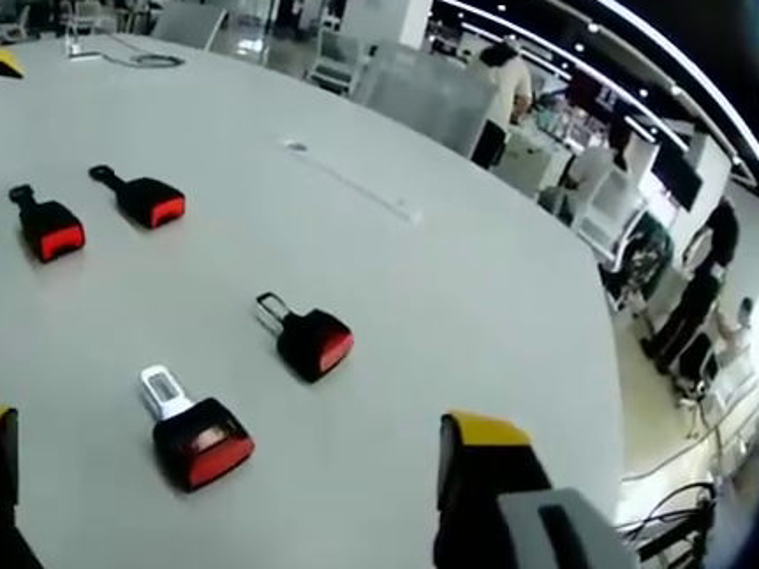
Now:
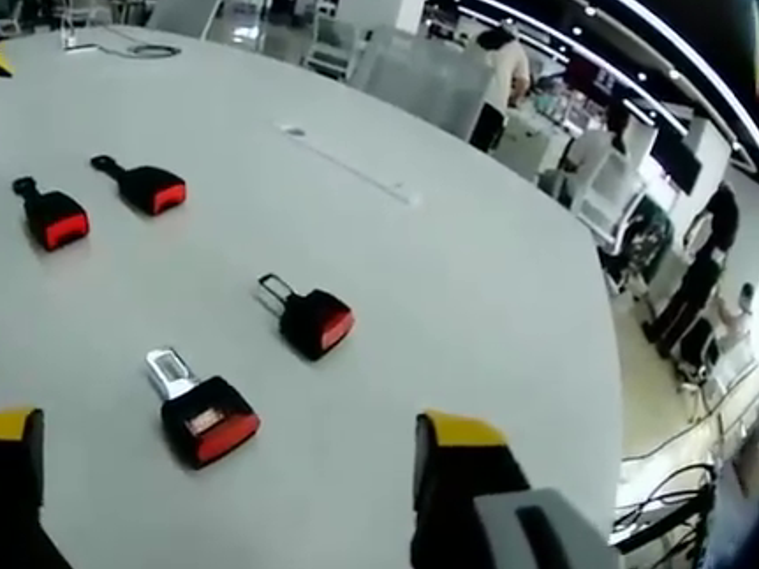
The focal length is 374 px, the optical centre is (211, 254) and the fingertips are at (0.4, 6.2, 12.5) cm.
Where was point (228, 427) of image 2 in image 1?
[221, 450]
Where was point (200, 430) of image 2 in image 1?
[193, 452]
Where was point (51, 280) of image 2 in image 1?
[45, 293]
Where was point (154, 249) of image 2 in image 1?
[150, 263]
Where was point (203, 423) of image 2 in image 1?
[198, 445]
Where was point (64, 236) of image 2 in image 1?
[59, 248]
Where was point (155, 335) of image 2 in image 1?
[150, 352]
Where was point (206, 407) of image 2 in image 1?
[200, 429]
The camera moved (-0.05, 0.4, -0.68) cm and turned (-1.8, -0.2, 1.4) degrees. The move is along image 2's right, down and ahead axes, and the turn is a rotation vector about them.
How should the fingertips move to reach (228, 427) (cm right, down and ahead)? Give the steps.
In image 1: (221, 450)
Lens distortion: too large to triangulate
Estimated depth ≈ 20.5 cm
Right of the camera ≈ 1.0 cm
Down from the camera ≈ 10.2 cm
From the fingertips = (right, down, depth) − fingertips = (1.0, 10.2, 20.5) − (0.4, 6.2, 12.5) = (0.6, 4.0, 8.0) cm
Between the fingers? no
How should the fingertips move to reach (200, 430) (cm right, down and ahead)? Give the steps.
In image 1: (193, 452)
Lens distortion: too large to triangulate
Estimated depth ≈ 20.1 cm
Right of the camera ≈ -0.7 cm
Down from the camera ≈ 10.3 cm
From the fingertips = (right, down, depth) − fingertips = (-0.7, 10.3, 20.1) − (0.4, 6.2, 12.5) = (-1.1, 4.1, 7.6) cm
Between the fingers? no
